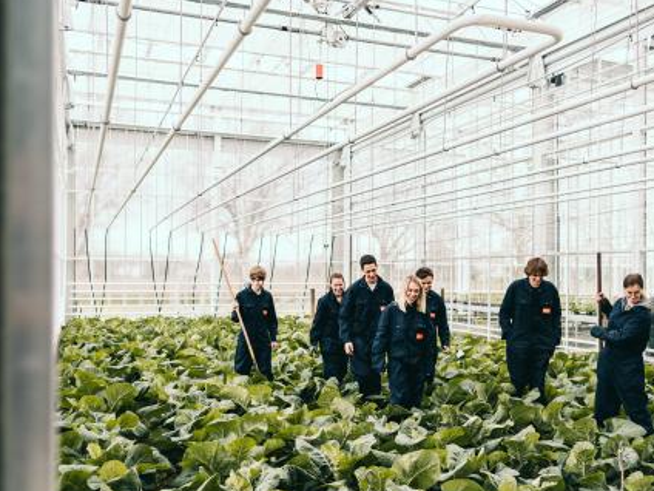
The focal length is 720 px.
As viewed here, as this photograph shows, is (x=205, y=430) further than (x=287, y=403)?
No

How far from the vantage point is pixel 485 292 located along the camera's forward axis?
48.2ft

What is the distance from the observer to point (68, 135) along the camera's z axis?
17.0 metres

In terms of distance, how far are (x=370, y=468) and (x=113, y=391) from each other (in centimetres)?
319

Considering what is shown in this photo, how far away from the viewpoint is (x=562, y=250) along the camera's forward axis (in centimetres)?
1215

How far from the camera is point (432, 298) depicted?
882 centimetres

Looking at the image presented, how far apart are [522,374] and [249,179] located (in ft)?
56.4

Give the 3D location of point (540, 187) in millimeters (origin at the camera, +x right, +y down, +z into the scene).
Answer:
(4002, -1088, 13133)

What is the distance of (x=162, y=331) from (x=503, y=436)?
9126 mm

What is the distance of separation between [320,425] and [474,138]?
3266mm

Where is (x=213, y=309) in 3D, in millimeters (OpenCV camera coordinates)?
(-3103, 1787, 20273)

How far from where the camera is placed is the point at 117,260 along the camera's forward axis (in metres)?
21.5

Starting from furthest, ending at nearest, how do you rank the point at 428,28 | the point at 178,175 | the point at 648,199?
1. the point at 178,175
2. the point at 428,28
3. the point at 648,199

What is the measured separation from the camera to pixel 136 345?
10.5 meters

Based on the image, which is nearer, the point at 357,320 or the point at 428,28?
the point at 357,320

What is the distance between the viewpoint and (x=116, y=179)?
2207 cm

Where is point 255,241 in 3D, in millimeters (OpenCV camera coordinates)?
(-2224, -109, 23030)

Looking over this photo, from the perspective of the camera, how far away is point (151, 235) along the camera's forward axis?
868 inches

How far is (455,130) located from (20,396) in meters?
16.3

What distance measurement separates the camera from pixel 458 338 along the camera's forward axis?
12101 millimetres

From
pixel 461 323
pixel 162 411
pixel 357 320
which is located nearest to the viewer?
pixel 162 411

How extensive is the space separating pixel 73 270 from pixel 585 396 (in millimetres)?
16478

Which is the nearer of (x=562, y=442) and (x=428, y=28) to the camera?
(x=562, y=442)
